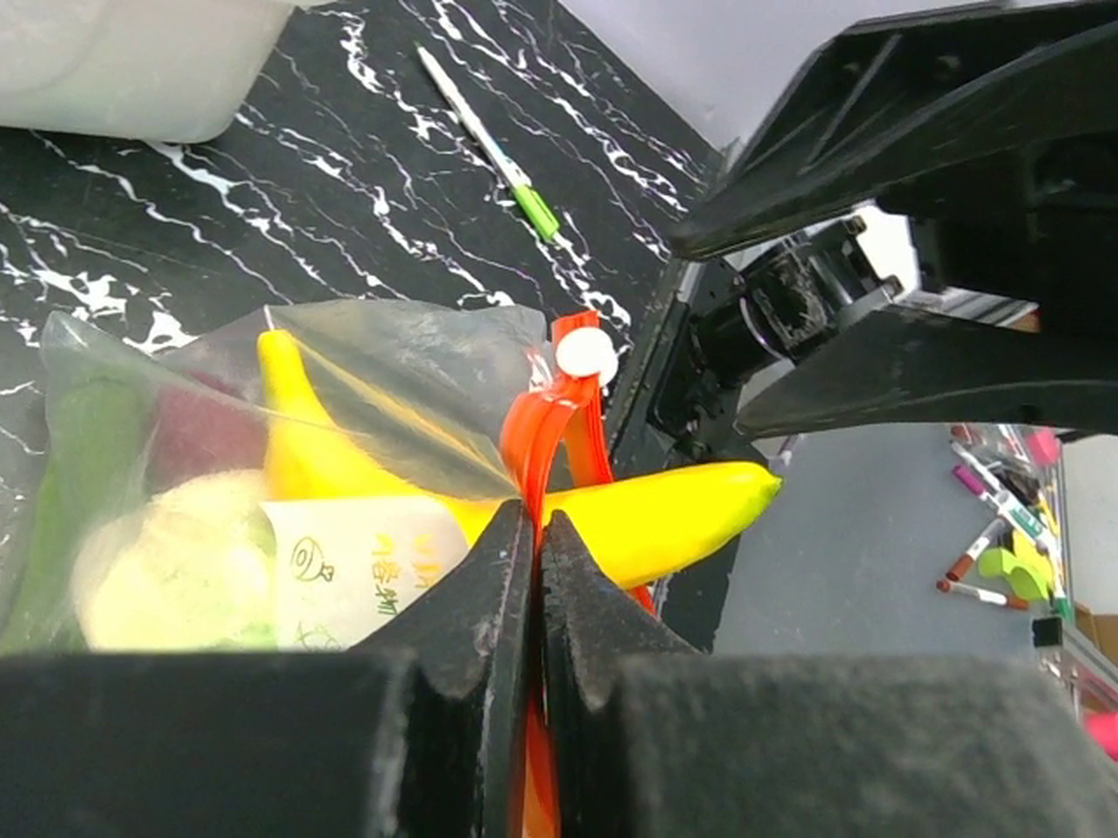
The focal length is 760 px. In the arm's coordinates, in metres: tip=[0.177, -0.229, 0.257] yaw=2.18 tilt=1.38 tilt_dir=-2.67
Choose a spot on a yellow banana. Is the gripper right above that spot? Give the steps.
Yellow banana: at (654, 519)
Where the gripper would land: (216, 673)
Error right in the picture ≈ 0.054 m
Error up in the picture ≈ 0.018 m
Picture right, in the arm's axes = (cos(yaw), sin(yaw)) = (cos(2.18), sin(2.18)) = (-0.572, 0.820)
Picture up, in the arm's axes = (-sin(yaw), cos(yaw)) = (-0.820, -0.572)
Move = error right × picture right + error up × picture up = 0.054 × (-0.572, 0.820) + 0.018 × (-0.820, -0.572) = (-0.046, 0.034) m
New position = tip + move = (0.177, -0.229) + (-0.046, 0.034) = (0.131, -0.195) m
Distance to move = √((-0.046)² + 0.034²) = 0.057 m
Lined up (within 0.02 m)? 0.057 ≥ 0.02, so no
